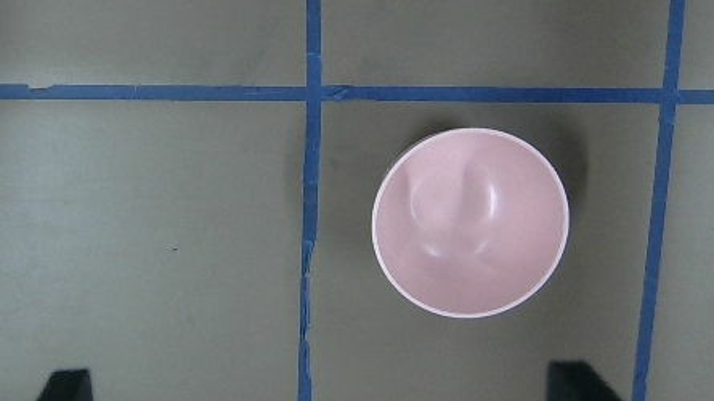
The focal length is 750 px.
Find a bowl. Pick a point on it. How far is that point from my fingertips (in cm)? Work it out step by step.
Where the fingertips would meet: at (315, 382), depth ≈ 16.0 cm
Bowl: at (472, 212), depth ≈ 50.4 cm
Forward = object depth - fingertip depth = 50.4 - 16.0 = 34.4 cm
Right of the fingertips ≈ 13.2 cm
Down from the fingertips ≈ 0.8 cm
Total distance = √(forward² + right² + down²) = √(34.4² + 13.2² + 0.8²) = 36.9 cm
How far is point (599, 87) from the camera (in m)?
0.492
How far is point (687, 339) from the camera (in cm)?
51.9
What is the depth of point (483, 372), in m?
0.525
